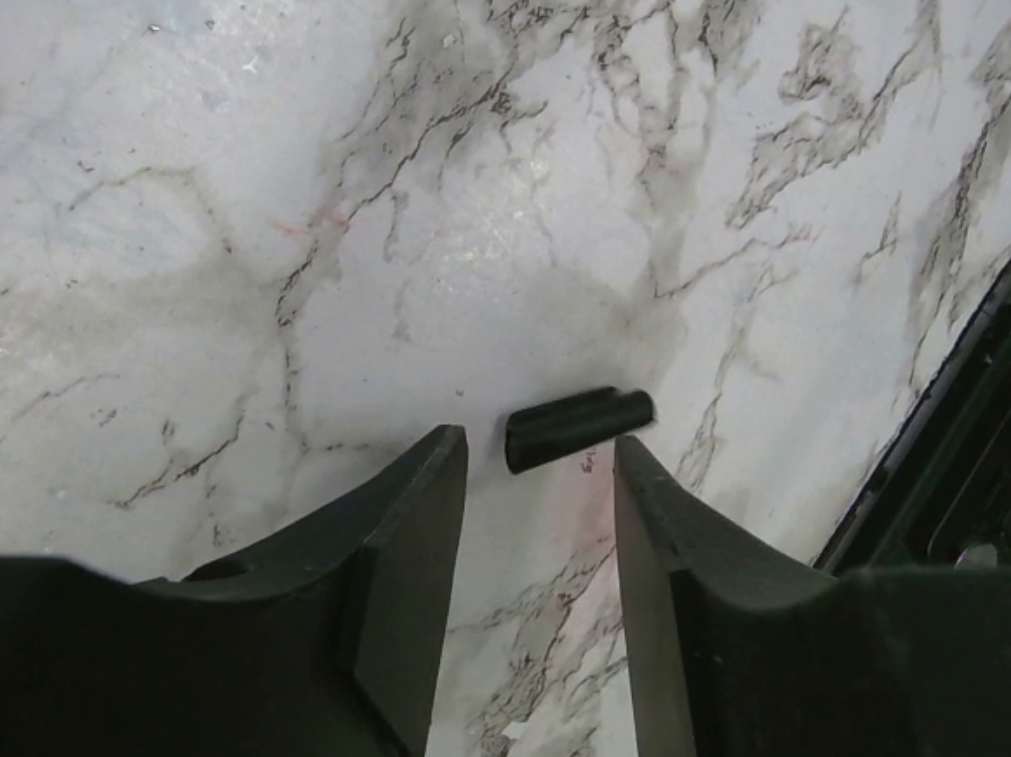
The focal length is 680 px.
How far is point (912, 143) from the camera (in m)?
0.23
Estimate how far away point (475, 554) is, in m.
0.18
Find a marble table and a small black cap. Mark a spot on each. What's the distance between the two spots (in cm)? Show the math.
Marble table: pixel (348, 202), depth ~ 15.0 cm
Small black cap: pixel (580, 428), depth ~ 17.5 cm
Difference across the image ~ 7.4 cm
Depth difference = 17.5 - 15.0 = 2.5 cm
Straight-line distance = sqrt(difference across the image**2 + depth difference**2) = sqrt(7.4**2 + 2.5**2) = 7.8 cm
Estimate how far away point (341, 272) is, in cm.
15.3
